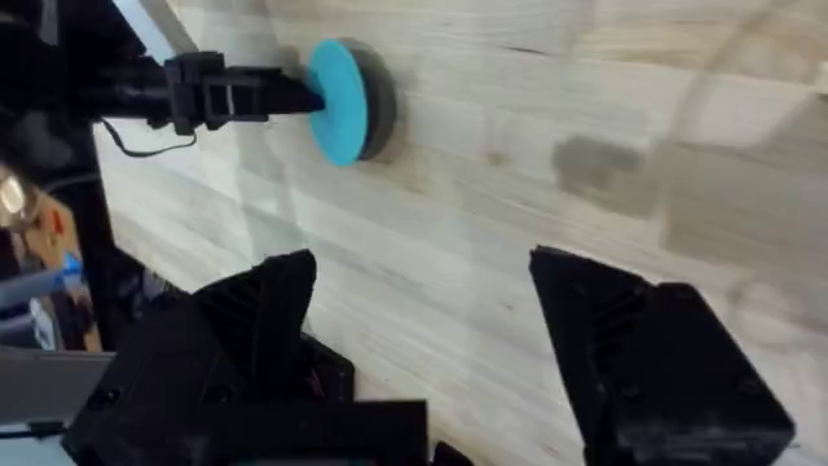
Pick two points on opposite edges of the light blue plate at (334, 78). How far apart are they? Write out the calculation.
True size ~ 11.3 cm
Opposite edges: (331, 40), (343, 165)
Apparent size = sqrt((343 - 331)**2 + (165 - 40)**2) = 126 px
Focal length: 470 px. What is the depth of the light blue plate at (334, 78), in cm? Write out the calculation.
Distance from the camera = focal length * true size / apparent size = 470 * 11.3 / 126 = 42.2 cm
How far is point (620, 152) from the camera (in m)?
0.33
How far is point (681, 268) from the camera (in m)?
0.32
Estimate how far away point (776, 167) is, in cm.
27.6
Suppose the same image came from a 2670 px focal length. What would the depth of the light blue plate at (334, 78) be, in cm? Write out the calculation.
Distance from the camera = focal length * true size / apparent size = 2670 * 11.3 / 126 = 239.5 cm
